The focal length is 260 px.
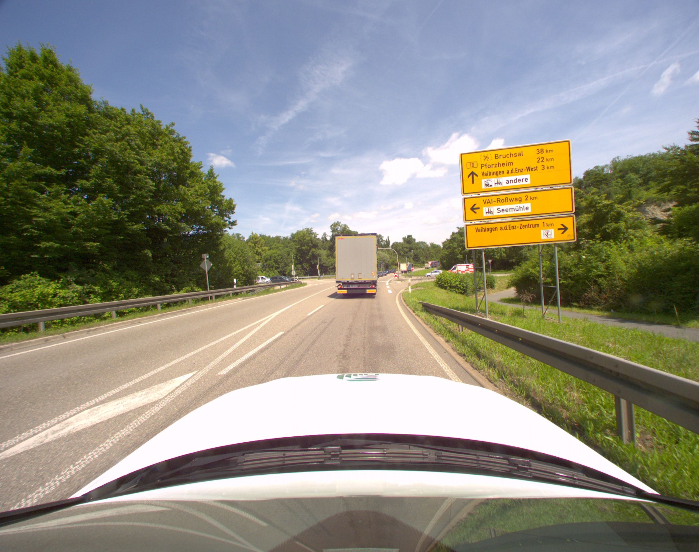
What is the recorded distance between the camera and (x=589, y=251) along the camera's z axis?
16011 mm

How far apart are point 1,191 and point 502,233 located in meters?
15.3

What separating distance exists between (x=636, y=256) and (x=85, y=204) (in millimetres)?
23503

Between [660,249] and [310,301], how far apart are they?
16.4 meters

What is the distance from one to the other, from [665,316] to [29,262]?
23163 millimetres

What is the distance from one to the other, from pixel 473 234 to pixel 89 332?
1128cm

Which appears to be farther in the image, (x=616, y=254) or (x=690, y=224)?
(x=616, y=254)

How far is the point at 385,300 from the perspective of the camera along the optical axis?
49.3 feet

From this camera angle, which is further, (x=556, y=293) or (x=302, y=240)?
(x=302, y=240)

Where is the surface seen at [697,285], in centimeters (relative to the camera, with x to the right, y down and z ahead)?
(1206, 38, 919)

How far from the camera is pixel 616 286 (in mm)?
12990

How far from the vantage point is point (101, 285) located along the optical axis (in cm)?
1125

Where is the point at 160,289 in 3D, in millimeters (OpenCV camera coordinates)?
(-10358, 774, 13949)

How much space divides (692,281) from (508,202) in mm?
8206

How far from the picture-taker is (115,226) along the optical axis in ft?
38.1

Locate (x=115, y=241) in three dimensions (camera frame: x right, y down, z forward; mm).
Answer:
(-10563, -1417, 11544)

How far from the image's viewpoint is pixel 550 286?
1844cm

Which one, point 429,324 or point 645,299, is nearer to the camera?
point 429,324

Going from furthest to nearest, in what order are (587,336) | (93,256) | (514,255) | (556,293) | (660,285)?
(514,255), (556,293), (93,256), (660,285), (587,336)

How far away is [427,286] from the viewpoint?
23033 millimetres

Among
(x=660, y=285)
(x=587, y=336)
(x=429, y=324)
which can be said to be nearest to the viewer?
(x=587, y=336)

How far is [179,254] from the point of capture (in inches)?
690

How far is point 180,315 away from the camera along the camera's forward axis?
1053 cm
